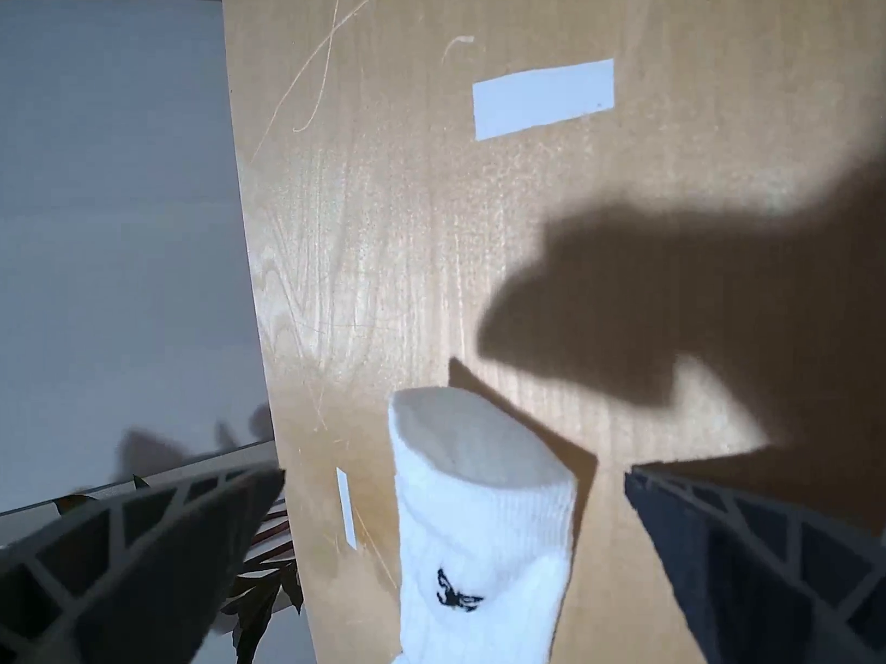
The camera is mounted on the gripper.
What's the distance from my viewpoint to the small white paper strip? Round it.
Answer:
12 centimetres
